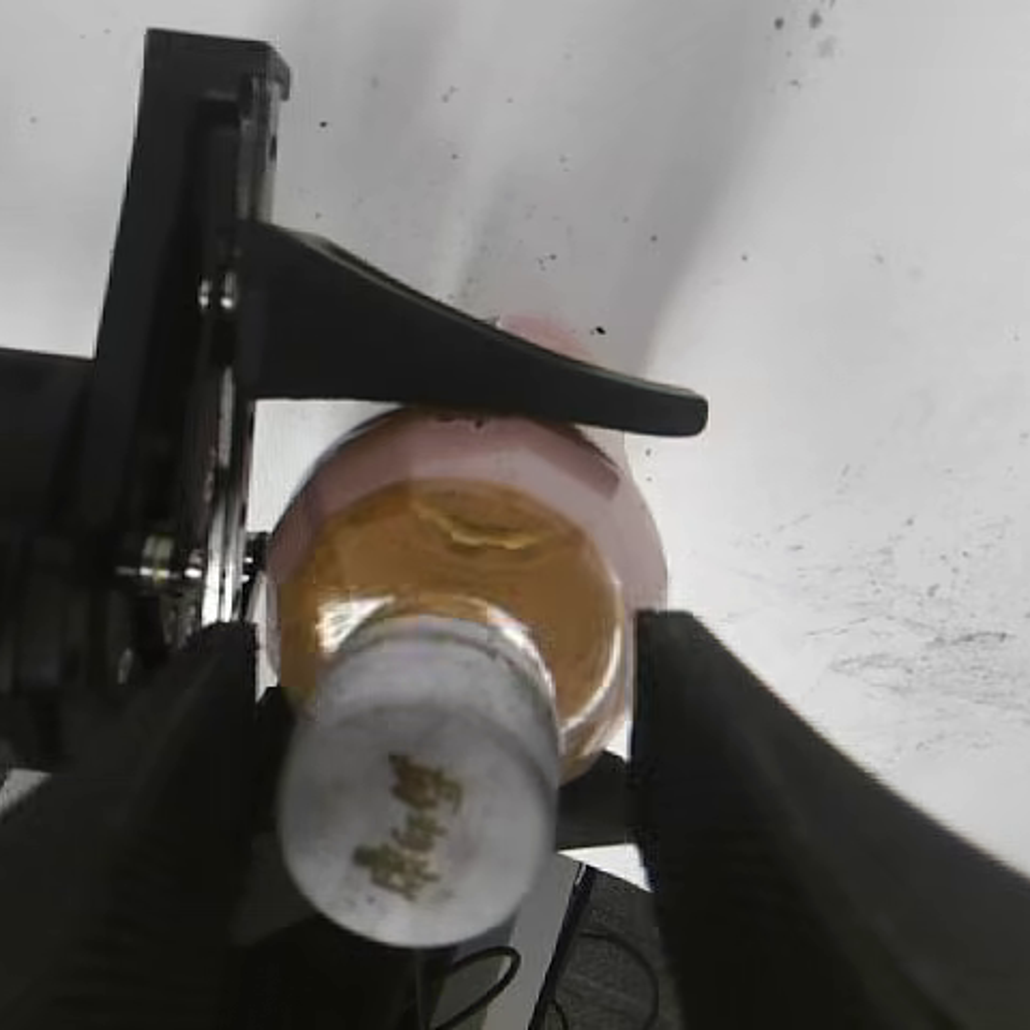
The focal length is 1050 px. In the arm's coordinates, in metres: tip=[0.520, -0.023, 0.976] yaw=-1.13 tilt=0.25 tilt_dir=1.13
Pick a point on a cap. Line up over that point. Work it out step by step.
Cap: pixel (415, 807)
Where the gripper would land: (447, 696)
Error right in the image ≈ 0.001 m
Error up in the image ≈ 0.003 m
Image right, in the arm's axes = (cos(yaw), sin(yaw)) = (cos(-1.13), sin(-1.13)) = (0.427, -0.904)
Image up, in the arm's axes = (-sin(yaw), cos(yaw)) = (0.904, 0.427)
Move = error right × image right + error up × image up = 0.001 × (0.427, -0.904) + 0.003 × (0.904, 0.427) = (0.003, 0.000) m
New position = tip + move = (0.520, -0.023) + (0.003, 0.000) = (0.523, -0.023) m
Length of the move = √(0.003² + 0.000²) = 0.003 m
Lined up before moving (within 0.02 m)? 0.003 < 0.02, so yes
